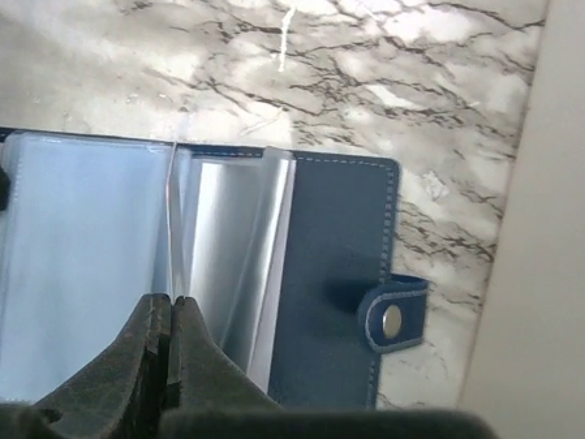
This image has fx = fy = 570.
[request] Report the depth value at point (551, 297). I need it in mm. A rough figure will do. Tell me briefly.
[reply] The picture puts point (551, 297) at a depth of 182 millimeters.
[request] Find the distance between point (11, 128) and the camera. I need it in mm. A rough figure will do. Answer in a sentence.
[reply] In this image, the depth of point (11, 128) is roughly 200 millimeters.
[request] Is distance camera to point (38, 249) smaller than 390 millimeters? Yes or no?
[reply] Yes
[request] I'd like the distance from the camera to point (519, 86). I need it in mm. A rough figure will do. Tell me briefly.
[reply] Point (519, 86) sits 234 millimeters from the camera.
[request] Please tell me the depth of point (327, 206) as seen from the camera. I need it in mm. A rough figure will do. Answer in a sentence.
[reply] From where the picture was taken, point (327, 206) is about 206 millimeters away.
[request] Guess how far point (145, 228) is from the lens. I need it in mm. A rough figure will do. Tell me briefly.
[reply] Along the camera's viewing axis, point (145, 228) is 195 millimeters out.
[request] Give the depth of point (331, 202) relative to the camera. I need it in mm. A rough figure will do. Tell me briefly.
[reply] From the lens, point (331, 202) is about 207 millimeters away.
